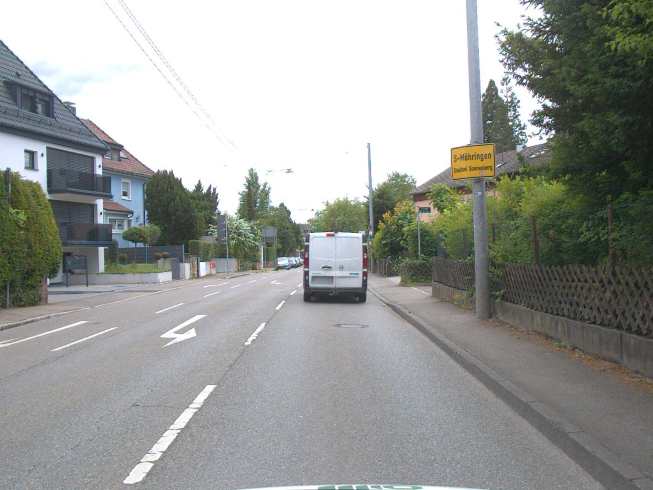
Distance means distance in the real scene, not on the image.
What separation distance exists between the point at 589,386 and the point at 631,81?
284 centimetres

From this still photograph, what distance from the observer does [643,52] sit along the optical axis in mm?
5835

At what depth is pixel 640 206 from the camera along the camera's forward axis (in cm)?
698

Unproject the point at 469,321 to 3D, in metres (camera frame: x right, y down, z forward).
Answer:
(2.60, 1.33, 11.96)

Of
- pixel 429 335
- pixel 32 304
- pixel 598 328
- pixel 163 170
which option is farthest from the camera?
pixel 163 170

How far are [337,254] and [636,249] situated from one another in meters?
11.4

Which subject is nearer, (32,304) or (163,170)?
(32,304)

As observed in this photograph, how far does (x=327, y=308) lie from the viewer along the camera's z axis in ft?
54.1

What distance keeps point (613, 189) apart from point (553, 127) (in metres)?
1.45

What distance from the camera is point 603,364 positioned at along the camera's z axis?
289 inches

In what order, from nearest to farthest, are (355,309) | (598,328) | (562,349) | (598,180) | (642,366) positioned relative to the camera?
(642,366) < (598,328) < (562,349) < (598,180) < (355,309)

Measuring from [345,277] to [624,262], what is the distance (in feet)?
32.9

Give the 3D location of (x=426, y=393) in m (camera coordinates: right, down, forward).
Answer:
(1.03, 1.46, 6.78)

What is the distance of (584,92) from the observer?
6.89 metres

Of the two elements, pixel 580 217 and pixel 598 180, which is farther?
pixel 580 217

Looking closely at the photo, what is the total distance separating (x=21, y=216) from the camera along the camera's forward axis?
1833cm

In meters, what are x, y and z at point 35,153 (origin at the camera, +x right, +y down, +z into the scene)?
(-14.92, -4.47, 33.95)

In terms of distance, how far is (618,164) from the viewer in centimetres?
949

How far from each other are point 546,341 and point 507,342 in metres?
0.54

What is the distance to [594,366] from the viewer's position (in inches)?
288

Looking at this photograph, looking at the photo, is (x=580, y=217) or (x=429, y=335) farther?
(x=429, y=335)

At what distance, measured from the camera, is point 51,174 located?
34.6m

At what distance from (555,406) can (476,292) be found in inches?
328
